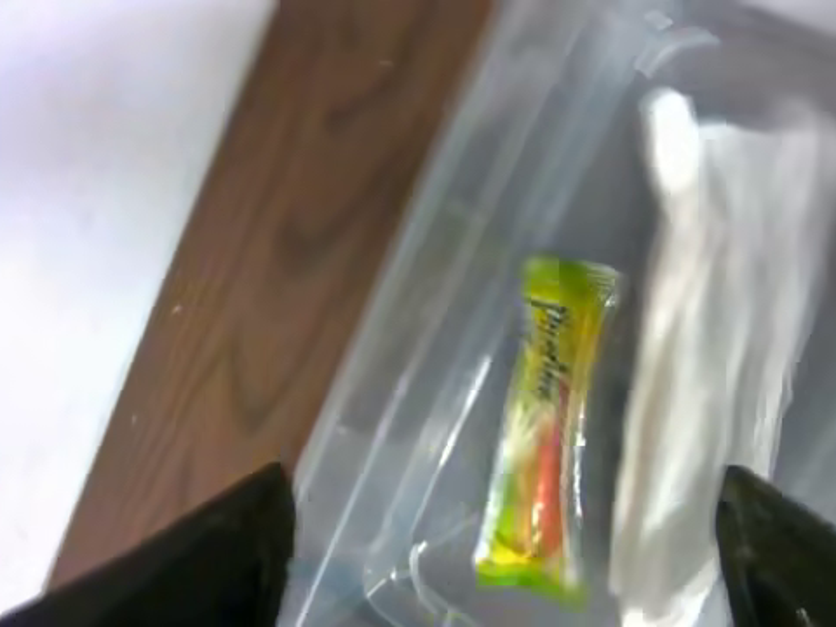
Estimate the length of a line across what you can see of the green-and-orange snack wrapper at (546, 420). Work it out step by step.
True size ≈ 13.6 cm
Opposite edges: (526, 587), (567, 261)
Apparent size = √((567 - 526)² + (587 - 261)²) = 329 px
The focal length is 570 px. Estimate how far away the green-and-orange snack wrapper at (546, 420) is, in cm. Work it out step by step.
Distance from the camera = focal length · true size / apparent size = 570 · 13.6 / 329 = 23.6 cm
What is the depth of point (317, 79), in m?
0.30
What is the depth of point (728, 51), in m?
0.23
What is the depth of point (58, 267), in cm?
27.9
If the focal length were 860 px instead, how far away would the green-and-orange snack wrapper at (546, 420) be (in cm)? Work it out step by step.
Distance from the camera = focal length · true size / apparent size = 860 · 13.6 / 329 = 35.6 cm
